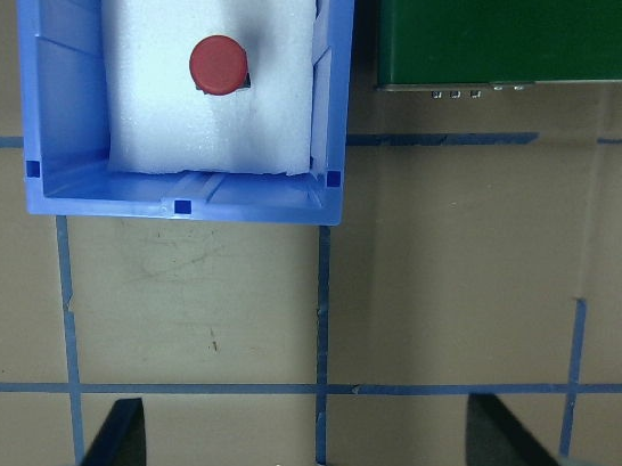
After flipping this image so left swaps with right, is the white foam on the left or right?
=> right
If the arm reached for the image centre instead of the white foam, which way would it need to shift to reach the white foam, right or left?
=> left
